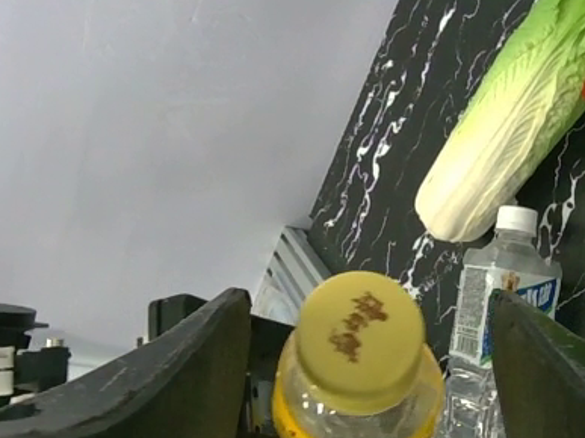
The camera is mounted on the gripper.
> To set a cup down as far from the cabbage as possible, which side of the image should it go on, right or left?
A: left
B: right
A
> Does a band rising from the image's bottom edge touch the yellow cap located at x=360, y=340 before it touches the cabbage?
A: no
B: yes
B
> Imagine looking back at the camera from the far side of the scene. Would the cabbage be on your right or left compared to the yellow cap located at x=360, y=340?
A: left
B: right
A
